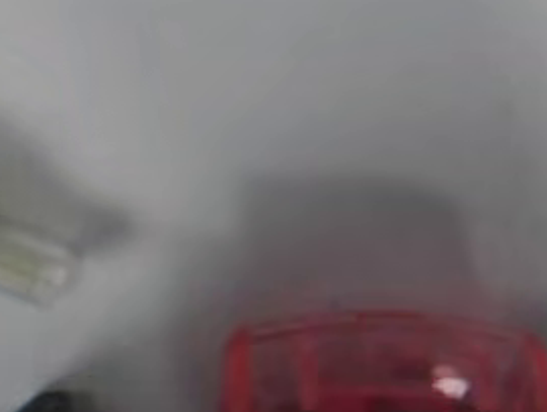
### What's the camera's distance to the surface at column 75, row 212 in cm? Number only.
10.9

### Where along the depth axis is the surface at column 94, row 59, counting from the camera in cm? Number only.
10.2

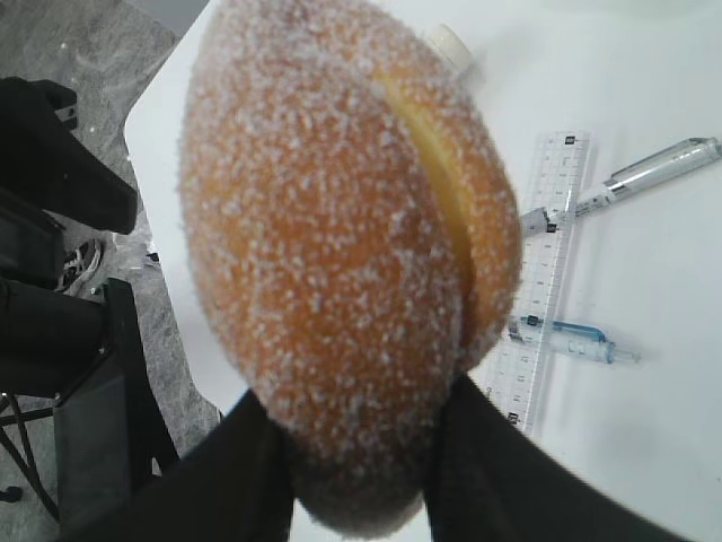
### What's the camera's distance to the surface at column 280, row 427 in cm? Number only.
8.7

### Where along the depth axis is the surface at column 121, row 265, counting from the camera in cm? Number only.
190.6

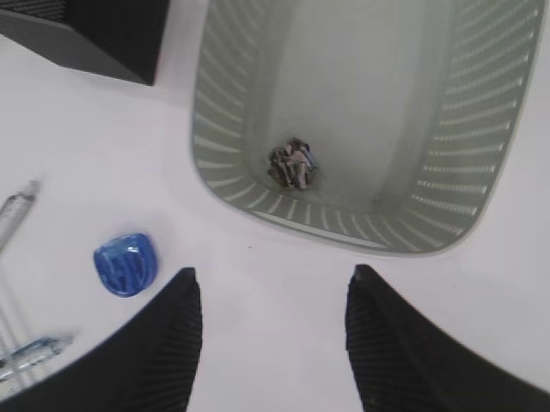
### What's the camera's distance to the surface at column 361, row 16 in cm? Number only.
29.5

### Where along the depth axis is the surface at column 305, row 296, counting from the camera in cm? Number only.
29.8

